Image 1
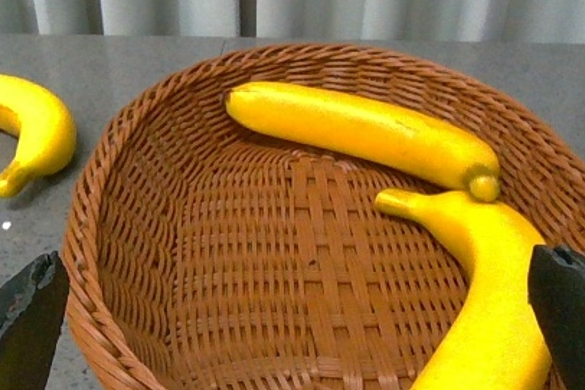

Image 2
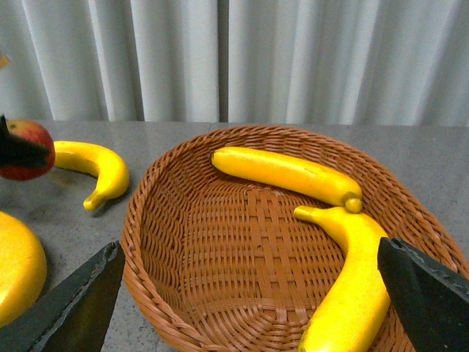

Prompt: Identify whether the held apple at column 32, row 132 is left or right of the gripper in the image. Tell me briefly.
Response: The held apple at column 32, row 132? left.

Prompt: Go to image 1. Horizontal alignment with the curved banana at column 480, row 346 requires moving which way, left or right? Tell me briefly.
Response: right

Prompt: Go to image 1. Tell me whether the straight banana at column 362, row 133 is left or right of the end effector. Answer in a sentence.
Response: It's right for the straight banana at column 362, row 133.

